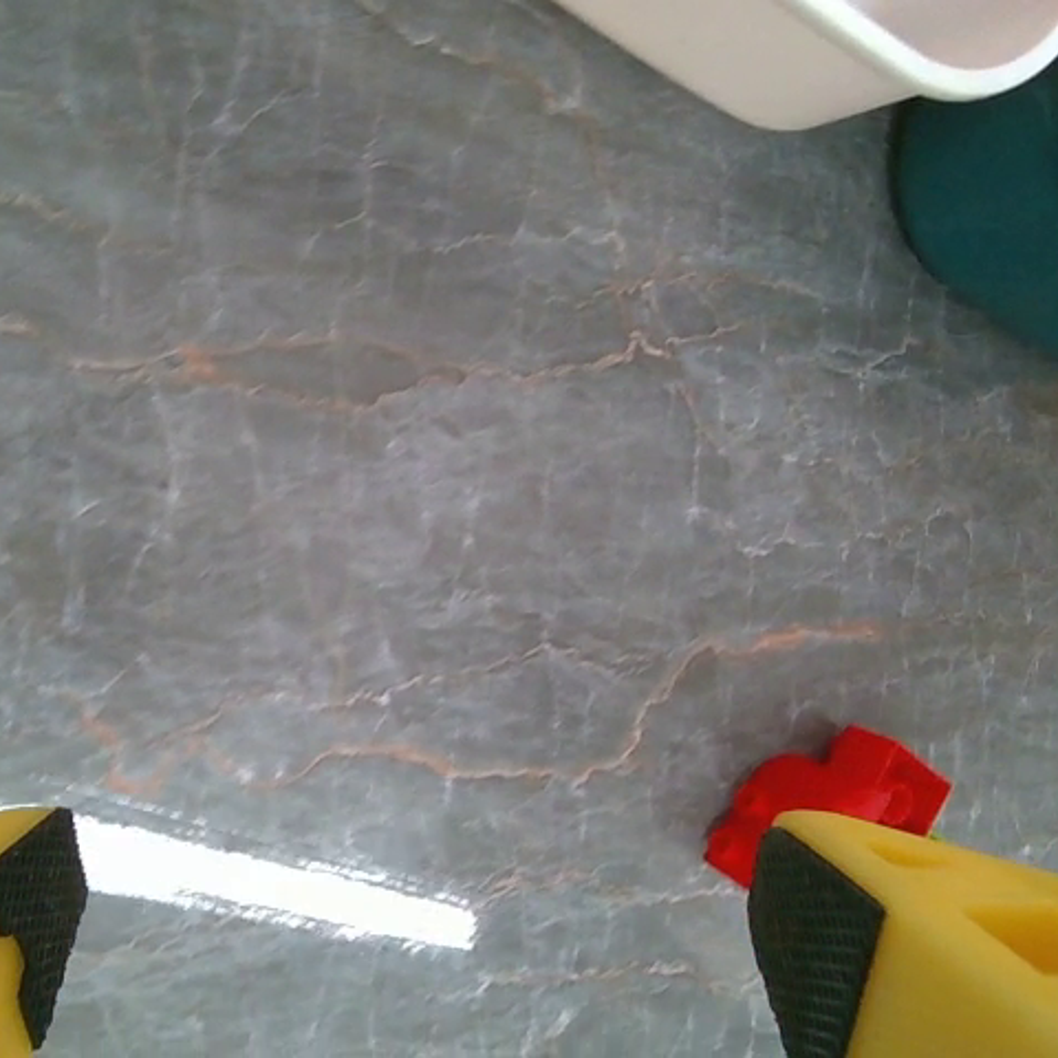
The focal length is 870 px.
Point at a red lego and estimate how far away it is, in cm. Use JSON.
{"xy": [873, 781], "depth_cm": 26.2}
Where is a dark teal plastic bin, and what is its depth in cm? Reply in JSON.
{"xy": [1006, 203], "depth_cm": 23.7}
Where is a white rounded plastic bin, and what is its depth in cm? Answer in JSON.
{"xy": [781, 65], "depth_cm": 20.6}
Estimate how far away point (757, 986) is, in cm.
28.6
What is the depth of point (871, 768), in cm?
26.6
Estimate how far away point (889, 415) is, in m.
0.283
